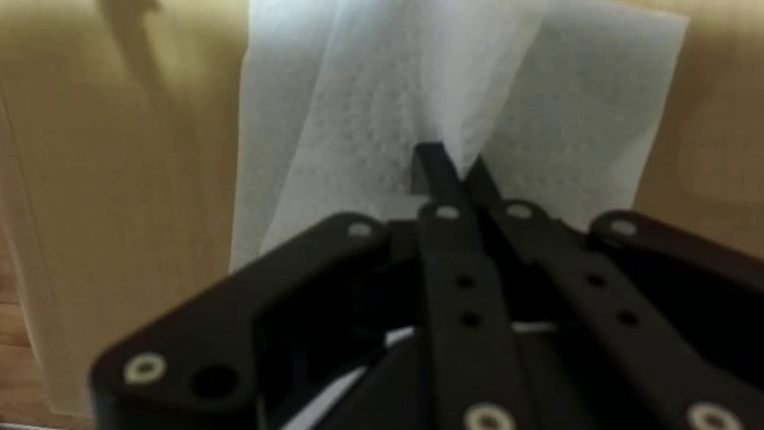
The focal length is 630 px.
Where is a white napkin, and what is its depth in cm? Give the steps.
Location: (420, 35)
Edge pixels: (241, 91), (659, 115)
Apparent size = √((659 - 241)² + (115 - 91)²) = 419 px
Actual size ≈ 11.1 cm
Distance = focal length × actual size / apparent size = 630 × 11.1 / 419 = 16.7 cm
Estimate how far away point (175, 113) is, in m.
0.193
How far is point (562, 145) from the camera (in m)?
0.167
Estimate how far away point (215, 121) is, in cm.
19.1
